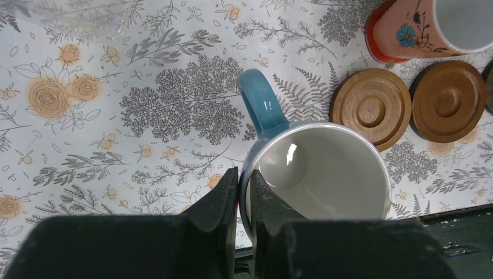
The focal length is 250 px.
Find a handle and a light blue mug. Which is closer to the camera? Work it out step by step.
Handle: pixel (262, 106), depth ~ 13.9 cm
Light blue mug: pixel (319, 164), depth ~ 17.9 cm
Depths: 13.9 < 17.9
Closer: handle
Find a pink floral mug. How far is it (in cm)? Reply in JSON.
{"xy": [416, 28], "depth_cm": 22.9}
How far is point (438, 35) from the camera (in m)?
0.21
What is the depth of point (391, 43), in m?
0.27
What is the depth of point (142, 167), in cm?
30.6
